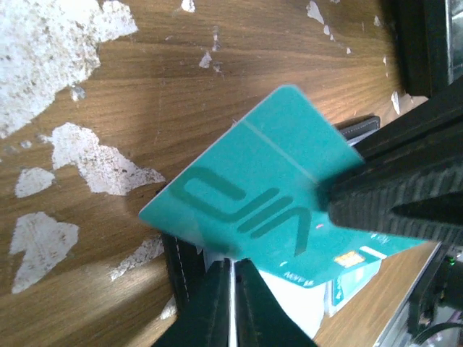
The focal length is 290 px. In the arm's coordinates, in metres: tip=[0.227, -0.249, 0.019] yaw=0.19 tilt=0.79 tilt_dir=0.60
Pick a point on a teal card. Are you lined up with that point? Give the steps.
Teal card: at (249, 199)
Spot straight below the gripper: (232, 277)
Error right in the picture ≈ -0.006 m, after correcting for the viewing angle (in raw pixels, the point is right of the landing spot)
Error up in the picture ≈ 0.030 m
Picture right, in the arm's axes = (cos(yaw), sin(yaw)) = (cos(0.19), sin(0.19)) = (0.982, 0.189)
Picture up, in the arm's axes = (-sin(yaw), cos(yaw)) = (-0.189, 0.982)
Move = error right × picture right + error up × picture up = -0.006 × (0.982, 0.189) + 0.030 × (-0.189, 0.982) = (-0.012, 0.028) m
New position = tip + move = (0.227, -0.249) + (-0.012, 0.028) = (0.215, -0.221) m
Distance to move = √((-0.012)² + 0.028²) = 0.030 m
Lined up (within 0.02 m)? 0.030 ≥ 0.02, so no
